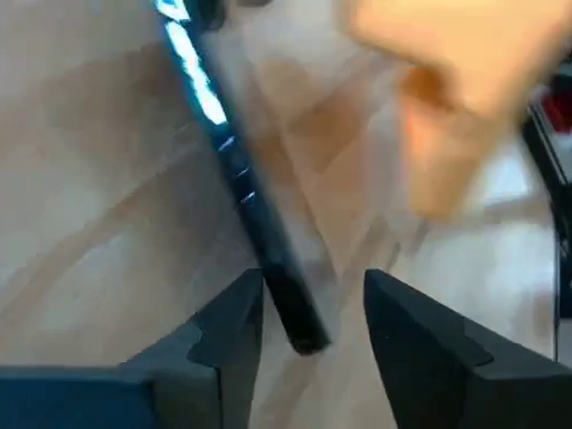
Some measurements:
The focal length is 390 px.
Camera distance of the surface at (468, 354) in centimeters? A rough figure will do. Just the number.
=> 6
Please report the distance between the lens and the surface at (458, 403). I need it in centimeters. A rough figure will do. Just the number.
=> 6
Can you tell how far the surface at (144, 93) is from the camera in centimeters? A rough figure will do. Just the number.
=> 15
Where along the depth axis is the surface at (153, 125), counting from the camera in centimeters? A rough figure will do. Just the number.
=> 15
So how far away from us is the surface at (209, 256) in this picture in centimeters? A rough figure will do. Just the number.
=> 15
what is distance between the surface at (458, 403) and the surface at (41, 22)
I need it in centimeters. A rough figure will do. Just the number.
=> 16
